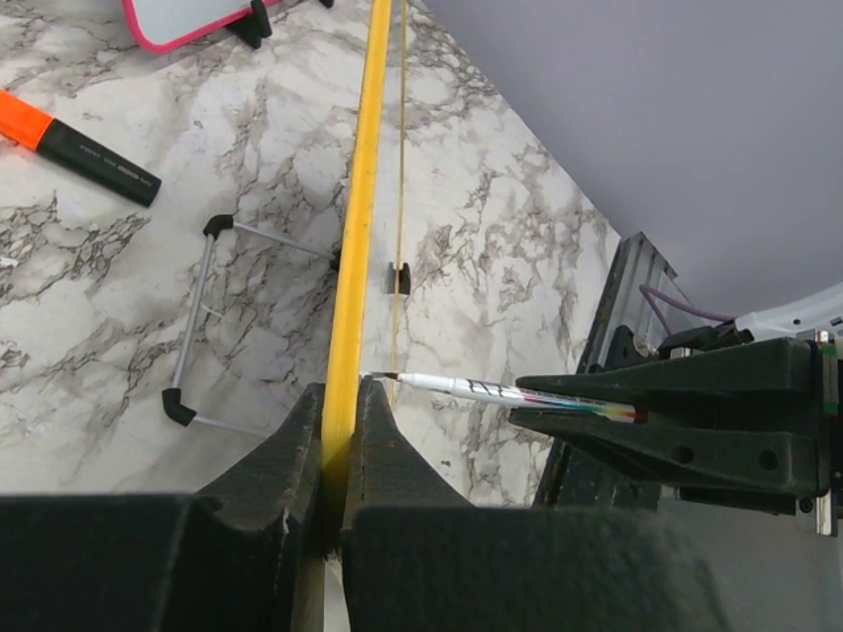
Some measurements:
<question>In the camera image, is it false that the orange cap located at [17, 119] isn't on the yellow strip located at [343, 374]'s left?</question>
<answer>yes</answer>
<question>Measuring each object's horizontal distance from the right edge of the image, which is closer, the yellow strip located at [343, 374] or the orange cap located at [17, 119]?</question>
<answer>the yellow strip</answer>
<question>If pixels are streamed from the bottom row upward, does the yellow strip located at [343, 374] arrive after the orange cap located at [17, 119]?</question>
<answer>no</answer>
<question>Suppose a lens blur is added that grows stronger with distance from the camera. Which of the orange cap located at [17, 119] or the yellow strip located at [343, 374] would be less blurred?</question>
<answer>the yellow strip</answer>
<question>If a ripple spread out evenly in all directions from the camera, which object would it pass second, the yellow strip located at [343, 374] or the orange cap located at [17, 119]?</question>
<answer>the orange cap</answer>
